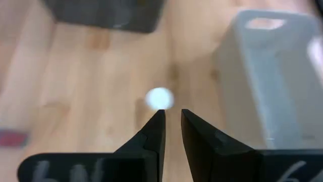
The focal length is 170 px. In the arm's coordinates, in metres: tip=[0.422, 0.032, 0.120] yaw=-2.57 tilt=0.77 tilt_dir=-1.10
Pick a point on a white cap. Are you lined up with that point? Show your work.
White cap: pixel (159, 98)
Spot straight below the gripper: (159, 139)
Gap right in the image ≈ -0.006 m
Gap up in the image ≈ 0.036 m
Image right, in the arm's axes = (cos(yaw), sin(yaw)) = (cos(-2.57), sin(-2.57)) = (-0.841, -0.541)
Image up, in the arm's axes = (-sin(yaw), cos(yaw)) = (0.541, -0.841)
Move = gap right × image right + gap up × image up = -0.006 × (-0.841, -0.541) + 0.036 × (0.541, -0.841) = (0.025, -0.027) m
New position = tip + move = (0.422, 0.032) + (0.025, -0.027) = (0.447, 0.005) m
Length of the move = √(0.025² + (-0.027)²) = 0.037 m
Lined up (within 0.02 m)? 0.037 ≥ 0.02, so no
